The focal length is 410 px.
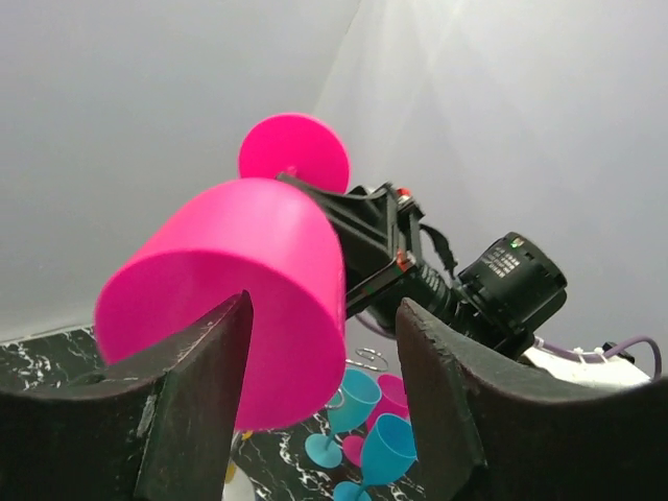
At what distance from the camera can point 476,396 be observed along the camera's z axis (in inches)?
2.73

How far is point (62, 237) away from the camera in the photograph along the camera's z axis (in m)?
0.70

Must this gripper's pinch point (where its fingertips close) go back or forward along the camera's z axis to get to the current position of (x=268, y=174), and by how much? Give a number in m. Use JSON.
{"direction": "forward", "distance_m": 0.119}

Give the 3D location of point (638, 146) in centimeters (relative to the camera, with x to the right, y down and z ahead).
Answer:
(48.6, -16.6, 62.9)

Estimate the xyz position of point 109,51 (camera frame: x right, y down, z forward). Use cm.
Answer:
(-33.1, -30.7, 61.6)

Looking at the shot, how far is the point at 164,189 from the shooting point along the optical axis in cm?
81.8

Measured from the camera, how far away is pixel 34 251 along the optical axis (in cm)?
68.0

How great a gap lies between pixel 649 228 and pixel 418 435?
71.7 centimetres

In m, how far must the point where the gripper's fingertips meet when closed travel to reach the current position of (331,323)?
0.008

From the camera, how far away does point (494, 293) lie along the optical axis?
289 millimetres

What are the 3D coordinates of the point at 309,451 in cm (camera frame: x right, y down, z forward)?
(-3.1, 36.4, 74.7)

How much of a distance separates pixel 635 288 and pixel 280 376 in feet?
2.34

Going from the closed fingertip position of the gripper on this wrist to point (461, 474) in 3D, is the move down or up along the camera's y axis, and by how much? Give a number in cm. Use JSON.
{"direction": "down", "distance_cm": 2.3}

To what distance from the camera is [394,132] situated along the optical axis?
866 mm

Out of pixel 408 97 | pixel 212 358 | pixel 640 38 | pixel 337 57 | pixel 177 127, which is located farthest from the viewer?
pixel 337 57

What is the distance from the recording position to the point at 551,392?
63mm

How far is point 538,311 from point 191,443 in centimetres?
27.8

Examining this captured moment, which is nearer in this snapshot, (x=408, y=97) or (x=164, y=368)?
(x=164, y=368)

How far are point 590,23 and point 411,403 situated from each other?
776 millimetres

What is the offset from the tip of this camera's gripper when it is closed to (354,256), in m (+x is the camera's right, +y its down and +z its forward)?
(0.018, -0.017, 0.087)

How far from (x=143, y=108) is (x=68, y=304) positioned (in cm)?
39.9

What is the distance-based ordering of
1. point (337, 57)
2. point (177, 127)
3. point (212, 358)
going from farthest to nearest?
point (337, 57), point (177, 127), point (212, 358)

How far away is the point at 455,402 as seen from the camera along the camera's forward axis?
0.263ft

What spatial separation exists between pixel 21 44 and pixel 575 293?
2.998ft

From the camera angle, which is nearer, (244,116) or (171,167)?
(171,167)

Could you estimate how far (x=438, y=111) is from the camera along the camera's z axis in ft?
2.63

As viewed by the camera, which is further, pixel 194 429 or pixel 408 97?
pixel 408 97
